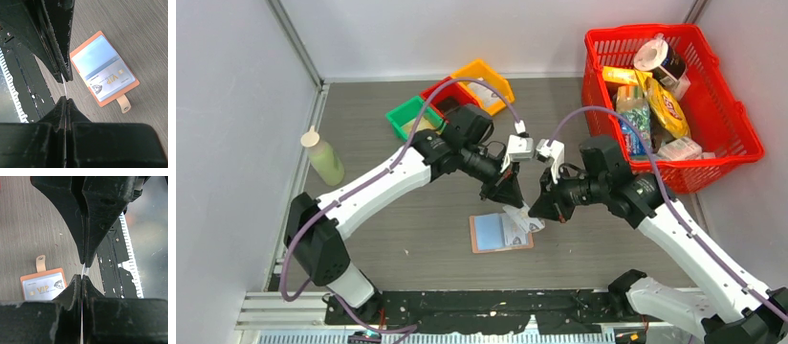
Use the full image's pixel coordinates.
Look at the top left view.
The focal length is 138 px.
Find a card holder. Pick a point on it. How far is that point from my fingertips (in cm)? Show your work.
Where the fingertips would meet: at (66, 100), depth ≈ 14.9 cm
Card holder: at (93, 60), depth ≈ 33.6 cm
Ahead = object depth - fingertip depth = 33.6 - 14.9 = 18.7 cm
Right of the fingertips ≈ 6.4 cm
Down from the fingertips ≈ -7.5 cm
Distance = √(ahead² + right² + down²) = √(18.7² + 6.4² + (-7.5)²) = 21.1 cm
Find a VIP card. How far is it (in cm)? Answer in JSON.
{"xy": [112, 80], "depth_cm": 31.8}
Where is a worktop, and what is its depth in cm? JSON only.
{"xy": [152, 31], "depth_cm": 30.0}
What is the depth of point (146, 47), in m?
0.302
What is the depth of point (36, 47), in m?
0.085
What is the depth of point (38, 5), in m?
0.064
